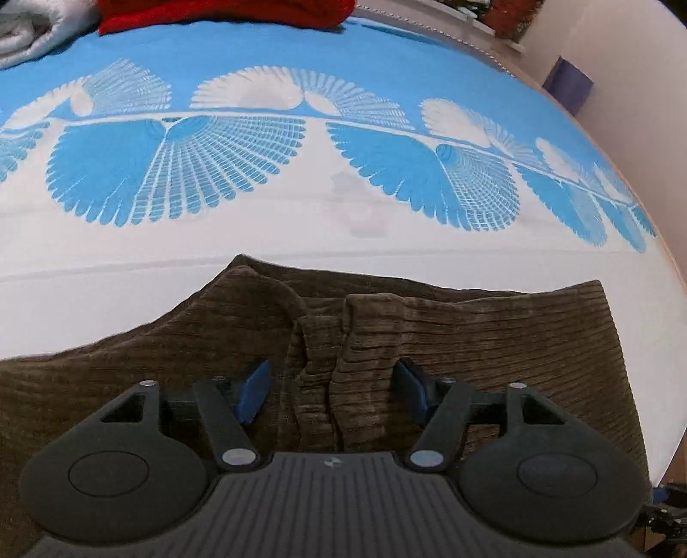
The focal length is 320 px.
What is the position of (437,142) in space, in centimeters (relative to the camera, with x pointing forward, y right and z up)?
(37.4, 13.2, 18.9)

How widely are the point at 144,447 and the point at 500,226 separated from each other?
357mm

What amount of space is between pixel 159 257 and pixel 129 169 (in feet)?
0.34

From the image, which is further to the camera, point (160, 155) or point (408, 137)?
point (408, 137)

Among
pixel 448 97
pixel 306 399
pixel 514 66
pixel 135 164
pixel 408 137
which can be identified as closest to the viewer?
pixel 306 399

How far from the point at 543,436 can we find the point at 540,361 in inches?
5.91

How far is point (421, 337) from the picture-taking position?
15.7 centimetres

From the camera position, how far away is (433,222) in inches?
11.11

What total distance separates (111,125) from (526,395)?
381mm

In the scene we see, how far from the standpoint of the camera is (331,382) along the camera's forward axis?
135mm

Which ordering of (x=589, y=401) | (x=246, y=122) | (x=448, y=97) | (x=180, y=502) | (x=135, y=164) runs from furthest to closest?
1. (x=448, y=97)
2. (x=246, y=122)
3. (x=135, y=164)
4. (x=589, y=401)
5. (x=180, y=502)

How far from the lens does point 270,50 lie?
415 millimetres

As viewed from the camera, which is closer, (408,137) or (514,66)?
(408,137)

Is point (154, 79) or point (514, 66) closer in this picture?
point (154, 79)

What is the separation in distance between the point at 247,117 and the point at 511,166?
0.38 m

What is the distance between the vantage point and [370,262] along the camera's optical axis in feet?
0.77

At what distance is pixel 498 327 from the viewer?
0.18 metres

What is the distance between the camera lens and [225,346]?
0.14m

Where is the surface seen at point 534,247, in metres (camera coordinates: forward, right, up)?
(0.321, 0.230, 0.048)

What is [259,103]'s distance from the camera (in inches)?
12.35

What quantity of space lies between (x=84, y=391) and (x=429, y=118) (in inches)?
19.30

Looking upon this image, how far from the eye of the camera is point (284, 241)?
22.4 centimetres

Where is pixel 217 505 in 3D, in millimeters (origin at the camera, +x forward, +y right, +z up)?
(45, -21, -39)
